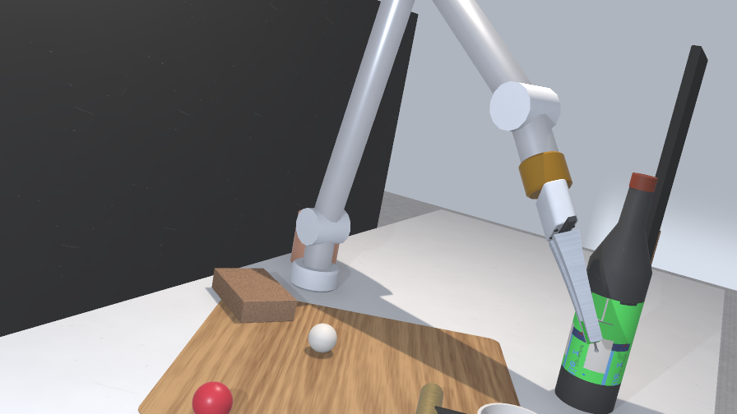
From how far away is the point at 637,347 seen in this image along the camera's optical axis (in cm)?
114.3

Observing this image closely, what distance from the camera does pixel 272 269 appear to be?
3.893 feet

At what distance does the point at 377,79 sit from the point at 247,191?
53.2cm

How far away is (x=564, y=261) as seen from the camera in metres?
0.788

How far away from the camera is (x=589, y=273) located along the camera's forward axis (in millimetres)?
871

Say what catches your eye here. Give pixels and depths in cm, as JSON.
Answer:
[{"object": "bottle", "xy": [614, 307], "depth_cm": 84.6}, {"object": "ball", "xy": [322, 338], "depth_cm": 88.2}, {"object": "box", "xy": [253, 295], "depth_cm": 96.4}]

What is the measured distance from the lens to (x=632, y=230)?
0.847 m

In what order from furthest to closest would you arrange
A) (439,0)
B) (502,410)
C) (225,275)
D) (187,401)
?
(225,275) > (439,0) > (187,401) > (502,410)

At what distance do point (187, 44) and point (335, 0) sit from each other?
1.538 feet

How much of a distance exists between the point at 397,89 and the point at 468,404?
1.249 meters

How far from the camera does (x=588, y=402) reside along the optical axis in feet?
2.866

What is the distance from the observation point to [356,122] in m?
1.044

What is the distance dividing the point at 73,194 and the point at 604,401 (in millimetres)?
811

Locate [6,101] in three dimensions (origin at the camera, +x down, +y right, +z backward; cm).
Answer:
(-14.0, -48.0, -92.6)

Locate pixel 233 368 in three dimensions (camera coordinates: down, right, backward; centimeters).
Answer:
(18.8, -15.8, -81.5)

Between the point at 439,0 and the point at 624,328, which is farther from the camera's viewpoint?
the point at 439,0

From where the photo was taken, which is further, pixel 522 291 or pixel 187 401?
pixel 522 291

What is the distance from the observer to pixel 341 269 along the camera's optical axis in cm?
126.1
